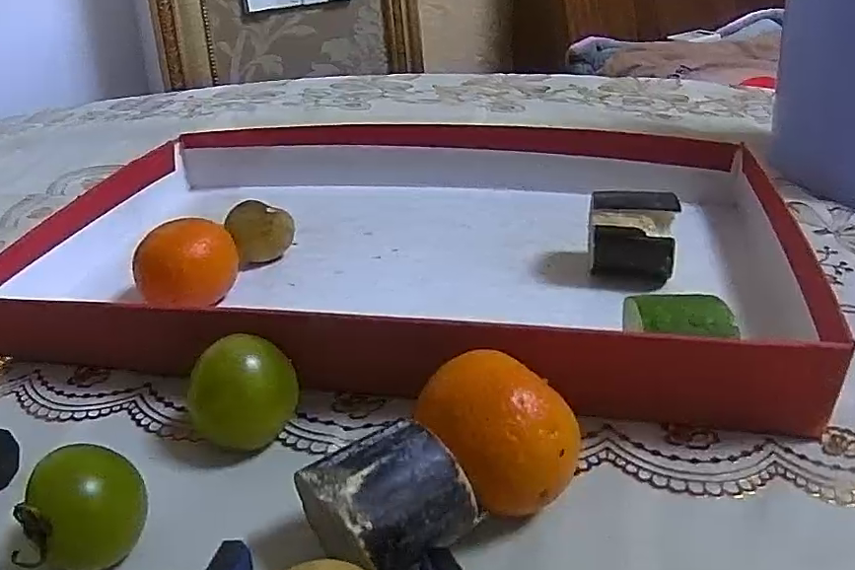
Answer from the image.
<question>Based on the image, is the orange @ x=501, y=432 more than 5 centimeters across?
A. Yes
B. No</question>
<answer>B</answer>
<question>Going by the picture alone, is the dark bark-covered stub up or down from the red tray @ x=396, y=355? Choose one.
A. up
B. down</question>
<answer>B</answer>
